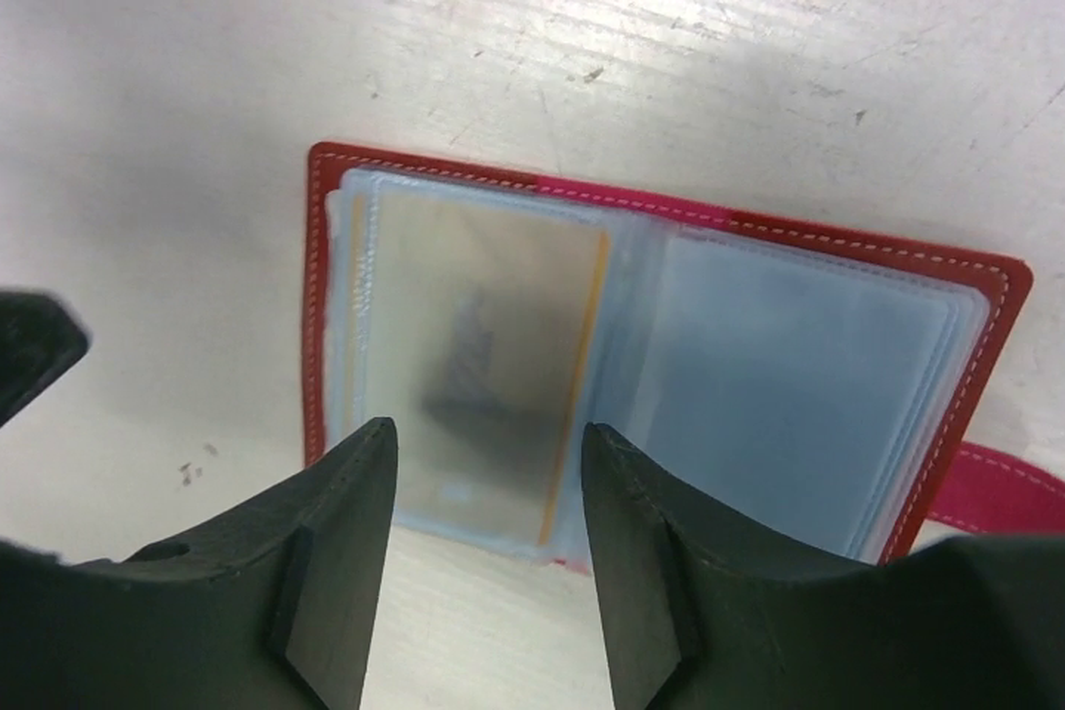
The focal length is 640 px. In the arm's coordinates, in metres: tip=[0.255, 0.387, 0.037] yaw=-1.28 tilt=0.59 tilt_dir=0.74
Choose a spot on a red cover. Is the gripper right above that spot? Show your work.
Red cover: at (999, 274)
Going straight down, the gripper lands at: (503, 407)
Offset right in the image ≈ 0.103 m
Offset up in the image ≈ 0.039 m
Image right, in the arm's axes = (cos(yaw), sin(yaw)) = (cos(-1.28), sin(-1.28)) = (0.287, -0.958)
Image up, in the arm's axes = (-sin(yaw), cos(yaw)) = (0.958, 0.287)
Move = offset right * image right + offset up * image up = 0.103 * (0.287, -0.958) + 0.039 * (0.958, 0.287) = (0.067, -0.087) m
New position = tip + move = (0.255, 0.387) + (0.067, -0.087) = (0.322, 0.300) m
Length of the move = sqrt(0.067^2 + (-0.087)^2) = 0.110 m
Lined up (within 0.02 m)? 0.110 >= 0.02, so no
